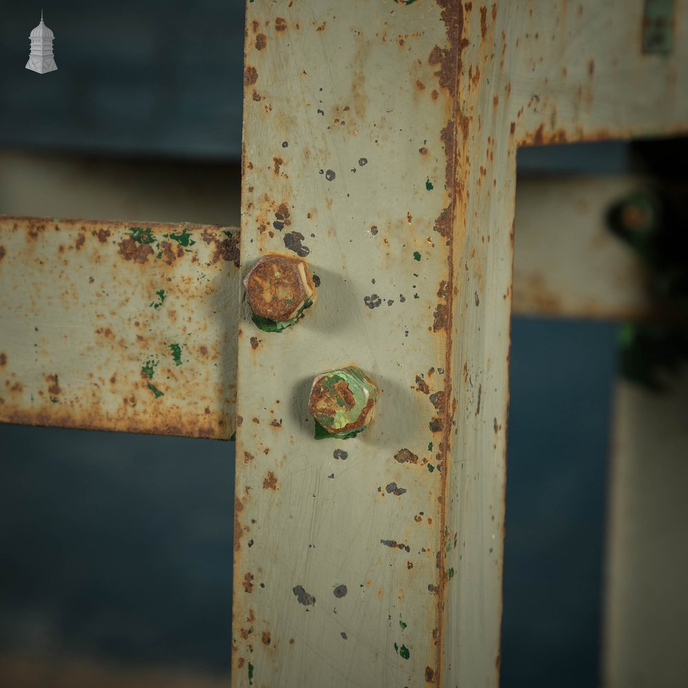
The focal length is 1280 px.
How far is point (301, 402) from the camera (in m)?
0.352
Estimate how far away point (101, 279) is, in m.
0.374
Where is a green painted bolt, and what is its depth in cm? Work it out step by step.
Pixel: (278, 291)
Endpoints: (267, 331), (288, 256)
Size in pixels = √((288 - 267)² + (331 - 256)²) = 78 px
Real size ≈ 2.1 cm
Depth = focal length · real size / size in pixels = 1280 · 2.1 / 78 = 34.5 cm
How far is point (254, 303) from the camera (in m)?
0.344
